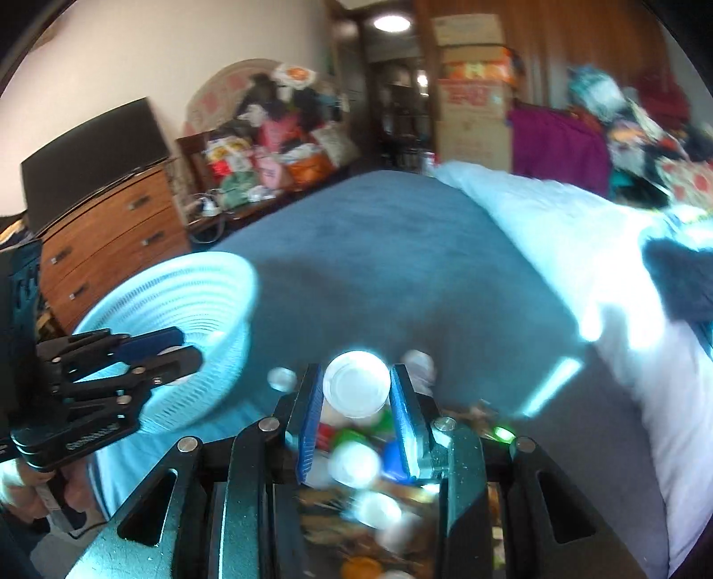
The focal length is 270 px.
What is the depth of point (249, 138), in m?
1.348
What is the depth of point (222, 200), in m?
1.315
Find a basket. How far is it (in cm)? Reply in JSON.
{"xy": [187, 290], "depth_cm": 42.5}
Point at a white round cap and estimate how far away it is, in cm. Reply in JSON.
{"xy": [357, 390], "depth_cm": 10.9}
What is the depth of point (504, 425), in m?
0.252
